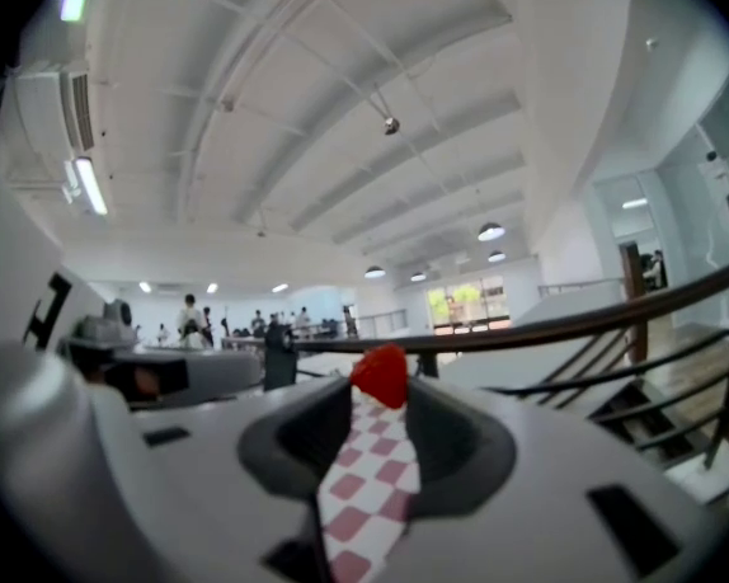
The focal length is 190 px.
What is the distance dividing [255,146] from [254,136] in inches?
8.22

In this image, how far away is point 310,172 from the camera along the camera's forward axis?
3.31 metres

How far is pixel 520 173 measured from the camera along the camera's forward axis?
323.1 centimetres

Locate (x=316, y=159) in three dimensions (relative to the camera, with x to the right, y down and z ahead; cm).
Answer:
(-87.9, -237.5, 301.3)

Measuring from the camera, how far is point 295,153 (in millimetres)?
2553

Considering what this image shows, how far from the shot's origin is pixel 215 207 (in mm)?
3493

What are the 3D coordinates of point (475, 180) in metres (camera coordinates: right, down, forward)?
(2.506, -2.519, 3.598)

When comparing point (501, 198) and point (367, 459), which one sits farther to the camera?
point (501, 198)

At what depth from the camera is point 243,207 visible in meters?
3.82

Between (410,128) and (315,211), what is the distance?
9.708 ft

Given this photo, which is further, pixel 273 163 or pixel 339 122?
pixel 273 163

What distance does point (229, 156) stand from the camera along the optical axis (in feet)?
7.76

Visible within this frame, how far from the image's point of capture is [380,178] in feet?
11.66

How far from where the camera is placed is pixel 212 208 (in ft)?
11.48

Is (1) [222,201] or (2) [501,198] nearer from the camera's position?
(1) [222,201]

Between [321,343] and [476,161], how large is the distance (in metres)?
4.52

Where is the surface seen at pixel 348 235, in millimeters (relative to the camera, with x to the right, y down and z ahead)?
(-508, -1765, 5910)

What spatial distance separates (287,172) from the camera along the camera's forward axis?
2.77 meters

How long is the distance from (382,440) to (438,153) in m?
4.21

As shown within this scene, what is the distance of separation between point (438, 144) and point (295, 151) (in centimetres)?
237.7

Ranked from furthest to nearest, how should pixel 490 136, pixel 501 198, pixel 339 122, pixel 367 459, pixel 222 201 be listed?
pixel 501 198
pixel 222 201
pixel 490 136
pixel 339 122
pixel 367 459

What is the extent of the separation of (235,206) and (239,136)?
1970 millimetres

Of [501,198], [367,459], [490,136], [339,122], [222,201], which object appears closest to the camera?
[367,459]
